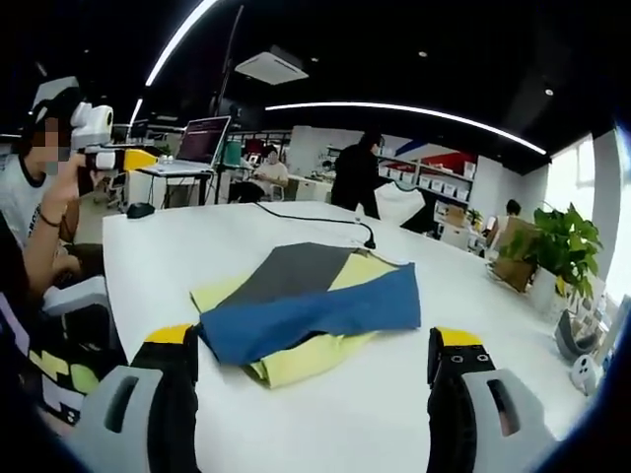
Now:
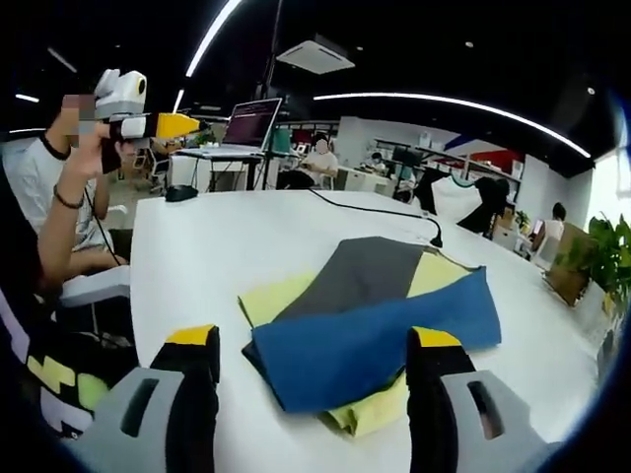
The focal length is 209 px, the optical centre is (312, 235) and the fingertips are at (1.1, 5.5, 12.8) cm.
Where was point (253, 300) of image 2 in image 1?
[201, 294]
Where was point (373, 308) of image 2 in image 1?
[296, 299]
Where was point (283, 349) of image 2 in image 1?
[223, 327]
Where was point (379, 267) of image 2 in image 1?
[305, 267]
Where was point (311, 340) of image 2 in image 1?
[242, 320]
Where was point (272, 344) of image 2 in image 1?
[215, 324]
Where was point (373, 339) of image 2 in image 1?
[290, 319]
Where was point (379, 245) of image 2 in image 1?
[309, 250]
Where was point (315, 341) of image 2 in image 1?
[246, 321]
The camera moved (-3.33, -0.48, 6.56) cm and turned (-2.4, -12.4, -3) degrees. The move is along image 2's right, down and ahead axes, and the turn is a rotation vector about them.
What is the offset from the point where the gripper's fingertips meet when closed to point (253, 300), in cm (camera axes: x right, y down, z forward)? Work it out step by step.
Match in image 1: (201, 294)
Lens distortion: too large to triangulate
Estimated depth: about 19.6 cm
Right of the camera: about -5.9 cm
Down from the camera: about 6.5 cm
Offset = (right, down, depth) - fingertips = (-5.9, 6.5, 19.6) - (1.1, 5.5, 12.8) = (-7.0, 1.0, 6.8) cm
Between the fingers? no
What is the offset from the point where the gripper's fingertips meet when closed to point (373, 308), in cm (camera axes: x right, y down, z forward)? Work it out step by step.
Match in image 1: (296, 299)
Lens distortion: too large to triangulate
Estimated depth: about 20.7 cm
Right of the camera: about 6.5 cm
Down from the camera: about 7.9 cm
Offset = (right, down, depth) - fingertips = (6.5, 7.9, 20.7) - (1.1, 5.5, 12.8) = (5.4, 2.4, 7.9) cm
Between the fingers? no
